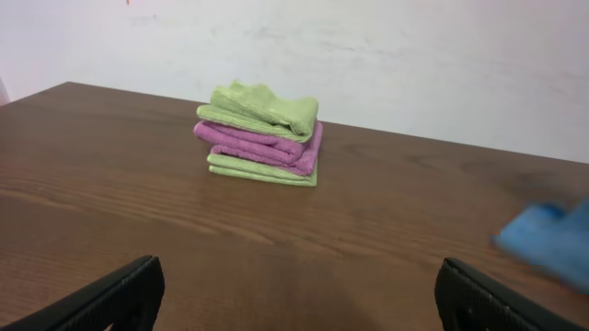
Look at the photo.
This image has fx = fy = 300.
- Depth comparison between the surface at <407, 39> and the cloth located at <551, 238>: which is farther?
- The surface at <407, 39>
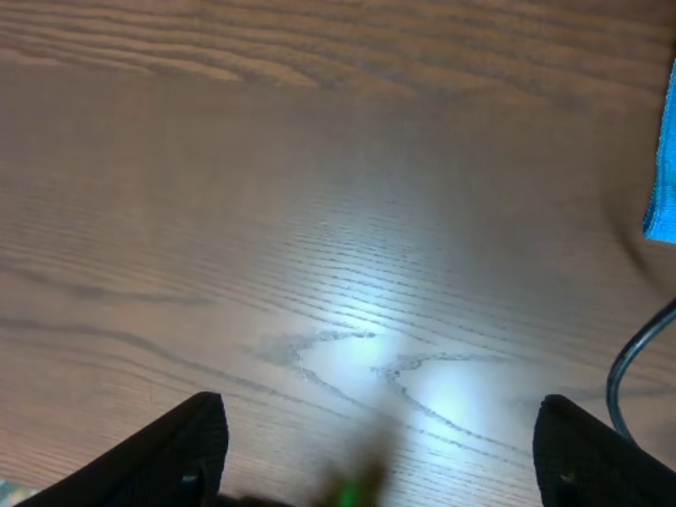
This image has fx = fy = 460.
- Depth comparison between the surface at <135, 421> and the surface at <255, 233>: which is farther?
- The surface at <135, 421>
